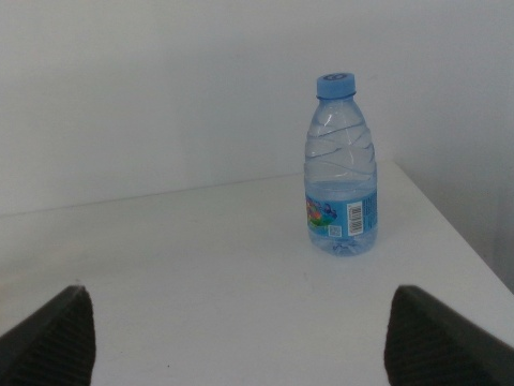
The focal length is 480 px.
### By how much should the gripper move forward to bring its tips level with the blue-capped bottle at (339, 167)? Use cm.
About 29.5 centimeters, forward only.

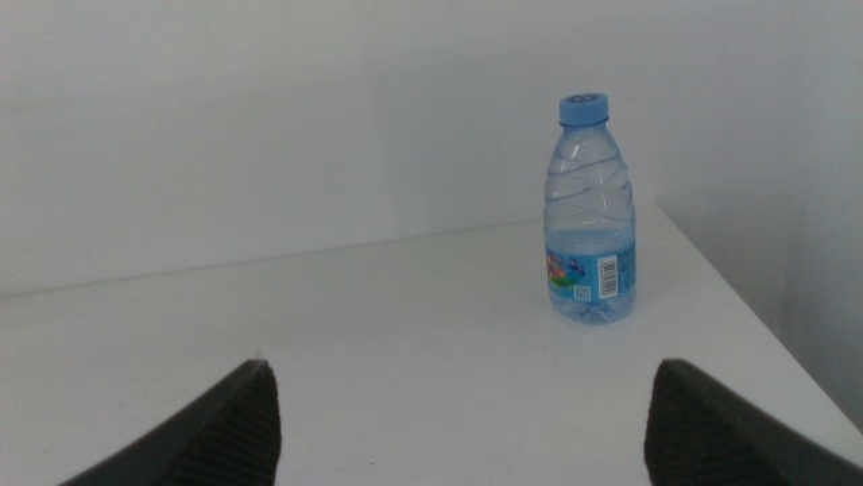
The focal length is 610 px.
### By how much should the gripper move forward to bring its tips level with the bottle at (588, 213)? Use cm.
About 29.5 centimeters, forward only.

